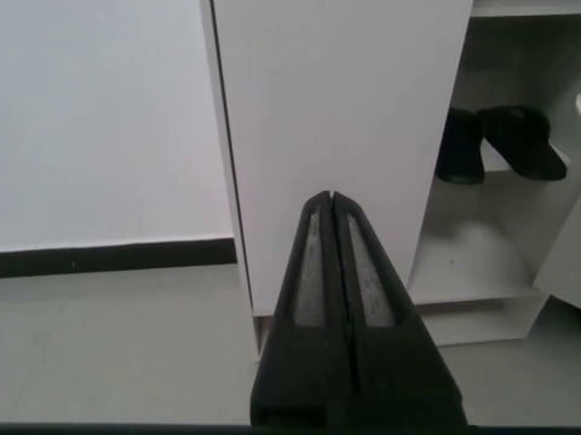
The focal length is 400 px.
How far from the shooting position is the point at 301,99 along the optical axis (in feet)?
1.382

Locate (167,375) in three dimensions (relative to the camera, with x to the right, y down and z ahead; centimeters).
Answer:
(-22.7, 29.3, 74.2)

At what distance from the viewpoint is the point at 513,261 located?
2.394 feet

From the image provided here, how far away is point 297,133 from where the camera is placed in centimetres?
44.4

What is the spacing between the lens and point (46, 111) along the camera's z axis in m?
0.705

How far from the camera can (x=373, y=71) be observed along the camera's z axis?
0.412 m

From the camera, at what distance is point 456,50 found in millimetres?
407

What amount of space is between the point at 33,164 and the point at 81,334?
34.5 cm

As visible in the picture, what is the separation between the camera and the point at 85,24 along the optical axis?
2.056ft

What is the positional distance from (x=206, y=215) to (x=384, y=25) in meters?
0.573

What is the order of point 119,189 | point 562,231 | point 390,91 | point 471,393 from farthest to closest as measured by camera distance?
point 119,189 → point 471,393 → point 562,231 → point 390,91

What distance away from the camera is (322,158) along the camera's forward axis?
18.44 inches

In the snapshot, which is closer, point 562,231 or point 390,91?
point 390,91

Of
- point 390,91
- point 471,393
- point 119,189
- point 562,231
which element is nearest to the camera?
point 390,91

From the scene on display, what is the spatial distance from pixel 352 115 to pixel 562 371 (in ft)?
2.161

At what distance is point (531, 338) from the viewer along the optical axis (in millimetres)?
776

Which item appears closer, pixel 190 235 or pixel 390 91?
pixel 390 91

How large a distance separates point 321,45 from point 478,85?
464mm

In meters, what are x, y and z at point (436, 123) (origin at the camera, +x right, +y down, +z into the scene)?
(0.169, -0.108, 0.458)

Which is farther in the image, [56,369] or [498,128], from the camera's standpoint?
[56,369]

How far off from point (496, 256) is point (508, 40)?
38.5 centimetres

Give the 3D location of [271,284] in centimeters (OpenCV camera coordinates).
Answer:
(-2.7, 9.9, 58.9)

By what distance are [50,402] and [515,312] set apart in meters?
0.878
